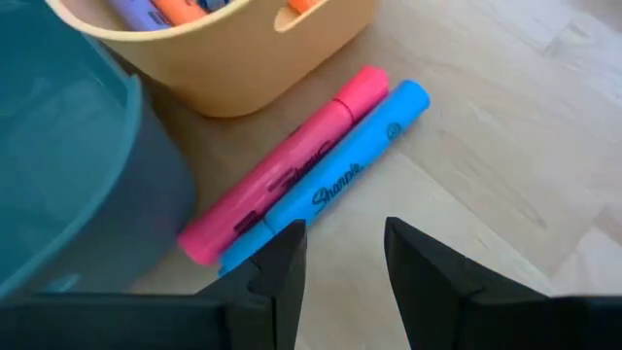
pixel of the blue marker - 334,180
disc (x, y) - Not in frame
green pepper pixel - Not in frame
